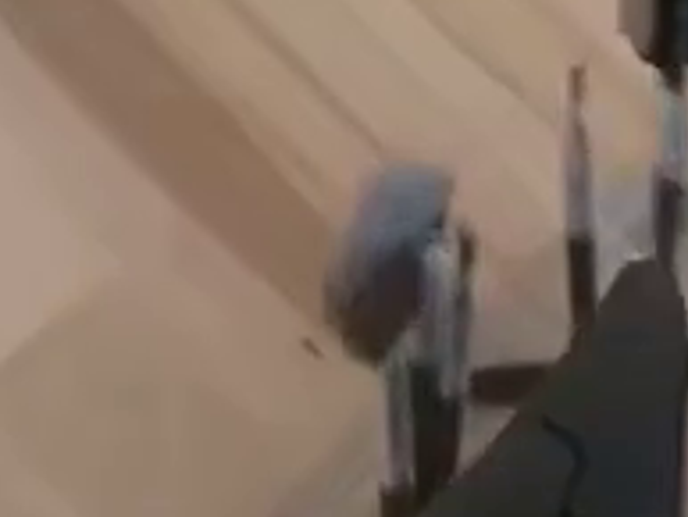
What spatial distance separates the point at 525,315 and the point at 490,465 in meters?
0.249

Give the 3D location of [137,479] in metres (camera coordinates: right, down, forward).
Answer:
(-0.049, 0.054, 0.313)

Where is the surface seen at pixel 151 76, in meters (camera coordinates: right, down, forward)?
(-0.051, -0.051, 0.331)

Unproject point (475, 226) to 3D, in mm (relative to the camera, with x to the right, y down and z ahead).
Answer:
(37, -9, 319)

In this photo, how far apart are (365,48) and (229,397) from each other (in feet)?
0.331

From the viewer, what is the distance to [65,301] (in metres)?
0.322

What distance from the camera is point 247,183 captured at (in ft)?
1.065

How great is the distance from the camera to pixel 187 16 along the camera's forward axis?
33.3 cm

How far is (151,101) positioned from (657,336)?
0.853ft

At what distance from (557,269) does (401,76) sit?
0.229ft

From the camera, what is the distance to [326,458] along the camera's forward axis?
1.020ft

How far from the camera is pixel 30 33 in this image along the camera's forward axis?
0.335 m

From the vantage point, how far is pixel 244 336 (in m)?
0.317

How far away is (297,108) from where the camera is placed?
32.7 cm

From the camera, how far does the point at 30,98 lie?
0.331 metres

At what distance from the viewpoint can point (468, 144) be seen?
323 millimetres
